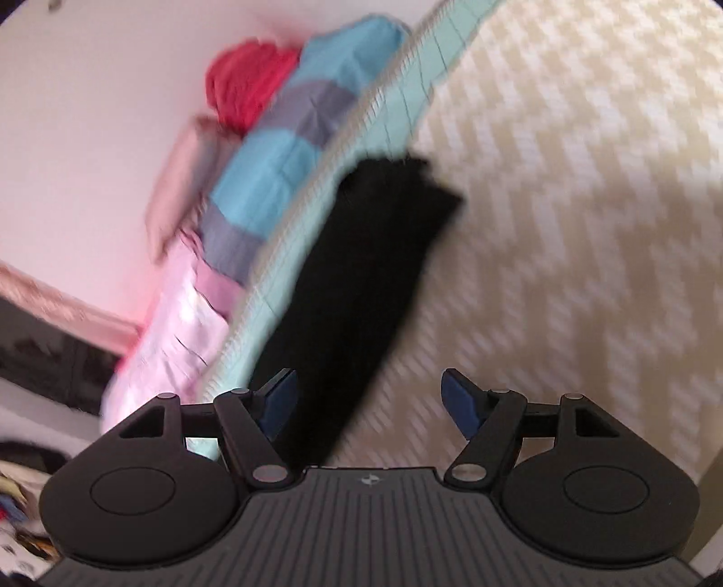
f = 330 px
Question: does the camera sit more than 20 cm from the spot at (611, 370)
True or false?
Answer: False.

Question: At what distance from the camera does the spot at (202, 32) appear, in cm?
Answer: It's 88.2 cm away.

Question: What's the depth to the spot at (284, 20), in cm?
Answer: 89.1 cm, roughly.

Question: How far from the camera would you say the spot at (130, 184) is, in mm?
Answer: Approximately 1043 mm.

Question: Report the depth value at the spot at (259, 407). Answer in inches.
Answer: About 3.7 in.

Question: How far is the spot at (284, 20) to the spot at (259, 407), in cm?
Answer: I get 131.6 cm.

